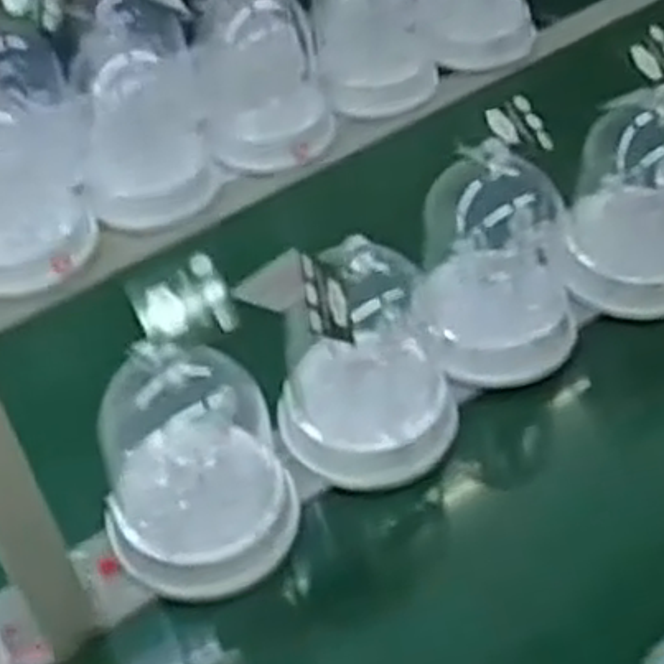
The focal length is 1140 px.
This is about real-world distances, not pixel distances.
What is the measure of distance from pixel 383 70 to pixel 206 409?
0.673 meters

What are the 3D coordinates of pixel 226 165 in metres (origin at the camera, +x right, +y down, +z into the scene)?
(-0.118, -0.186, 1.282)

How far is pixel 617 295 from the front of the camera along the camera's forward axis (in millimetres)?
1081

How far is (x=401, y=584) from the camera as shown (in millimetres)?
1064

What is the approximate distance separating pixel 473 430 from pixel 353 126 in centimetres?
43.9

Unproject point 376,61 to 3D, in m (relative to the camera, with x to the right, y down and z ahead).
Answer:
(0.054, -0.326, 1.385)

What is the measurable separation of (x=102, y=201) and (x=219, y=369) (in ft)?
1.396

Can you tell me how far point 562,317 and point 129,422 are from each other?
0.432 metres

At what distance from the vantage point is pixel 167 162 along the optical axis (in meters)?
1.248

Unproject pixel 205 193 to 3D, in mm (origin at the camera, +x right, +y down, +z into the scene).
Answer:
(-141, -153, 1273)

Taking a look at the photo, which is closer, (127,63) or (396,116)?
(127,63)

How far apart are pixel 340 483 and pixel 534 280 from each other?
0.264m

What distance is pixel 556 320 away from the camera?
1.056m

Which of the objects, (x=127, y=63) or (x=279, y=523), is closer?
(x=279, y=523)

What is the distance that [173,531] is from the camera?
0.879 metres

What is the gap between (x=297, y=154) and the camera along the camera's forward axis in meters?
1.314

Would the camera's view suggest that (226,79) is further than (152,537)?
Yes

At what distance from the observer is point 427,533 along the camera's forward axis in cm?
106.1

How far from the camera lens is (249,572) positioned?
90.0 centimetres

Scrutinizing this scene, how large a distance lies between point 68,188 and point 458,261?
1.513 feet

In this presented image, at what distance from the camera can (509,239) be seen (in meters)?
0.984

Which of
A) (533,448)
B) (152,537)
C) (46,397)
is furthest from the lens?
(46,397)

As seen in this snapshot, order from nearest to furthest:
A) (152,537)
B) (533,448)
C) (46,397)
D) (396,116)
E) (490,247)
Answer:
1. (152,537)
2. (490,247)
3. (533,448)
4. (46,397)
5. (396,116)
